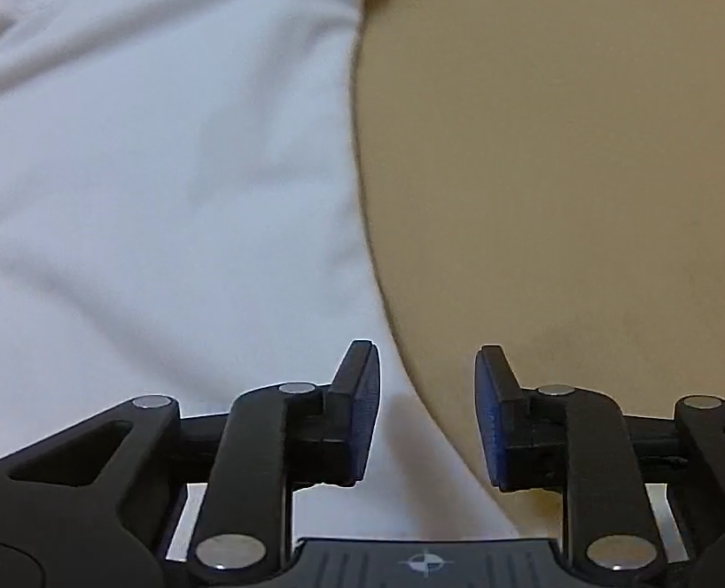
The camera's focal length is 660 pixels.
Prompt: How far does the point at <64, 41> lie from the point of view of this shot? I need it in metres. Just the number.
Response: 0.329

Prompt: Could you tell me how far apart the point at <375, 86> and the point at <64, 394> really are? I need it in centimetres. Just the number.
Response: 17.6

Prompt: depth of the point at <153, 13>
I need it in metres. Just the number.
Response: 0.313

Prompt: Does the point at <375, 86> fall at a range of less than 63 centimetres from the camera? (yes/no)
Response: yes

